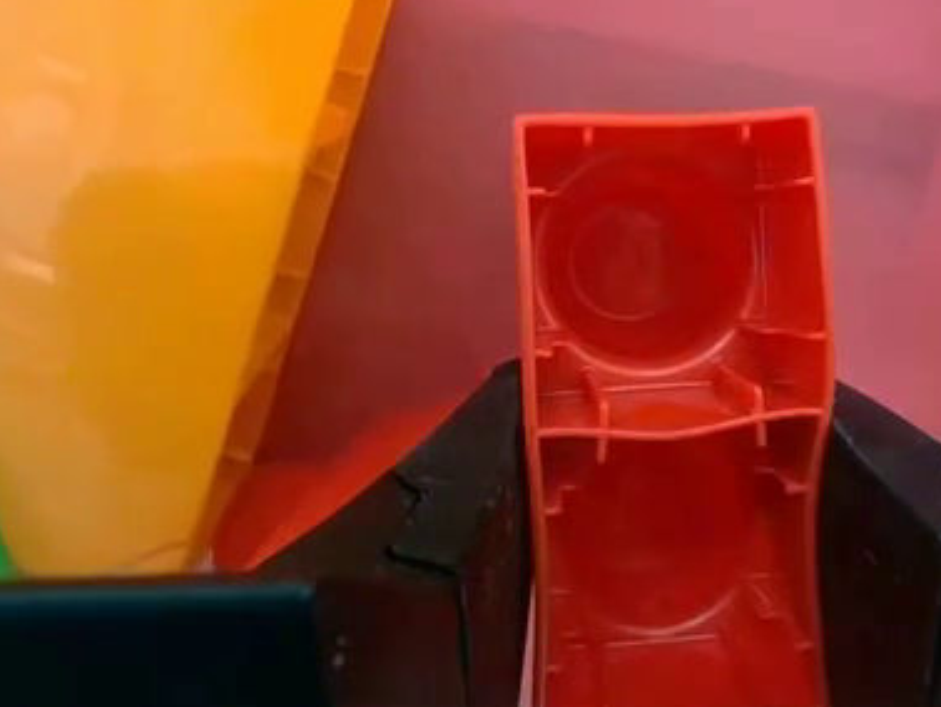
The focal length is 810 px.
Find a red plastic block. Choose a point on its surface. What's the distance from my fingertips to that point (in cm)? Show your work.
Where the fingertips would meet: at (669, 411), depth ≈ 10.9 cm
Red plastic block: at (670, 402), depth ≈ 9.5 cm
Ahead = object depth − fingertip depth = 9.5 − 10.9 = -1.4 cm
Right of the fingertips ≈ -0.1 cm
Down from the fingertips ≈ -0.3 cm
Total distance = √(ahead² + right² + down²) = √((-1.4)² + (-0.1)² + (-0.3)²) = 1.4 cm
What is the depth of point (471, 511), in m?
0.067
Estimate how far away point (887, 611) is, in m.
0.070
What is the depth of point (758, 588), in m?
0.095
